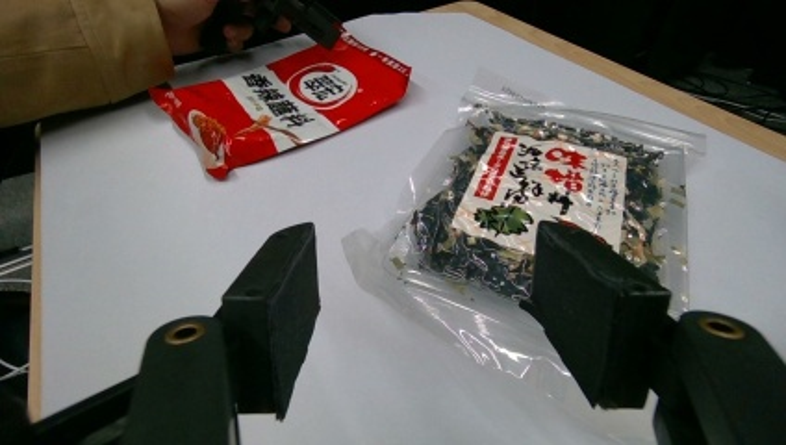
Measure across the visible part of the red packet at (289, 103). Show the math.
True size ≈ 21.0 cm
Opposite edges: (188, 133), (408, 68)
Size in pixels = sqrt((408 - 188)^2 + (133 - 68)^2) = 229 px
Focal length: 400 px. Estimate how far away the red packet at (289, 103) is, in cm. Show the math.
Distance = focal length * true size / size in pixels = 400 * 21.0 / 229 = 36.7 cm
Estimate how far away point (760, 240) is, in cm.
25.9
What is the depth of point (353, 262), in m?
0.254
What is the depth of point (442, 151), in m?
0.307
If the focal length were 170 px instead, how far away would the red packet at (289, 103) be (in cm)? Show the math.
Distance = focal length * true size / size in pixels = 170 * 21.0 / 229 = 15.6 cm
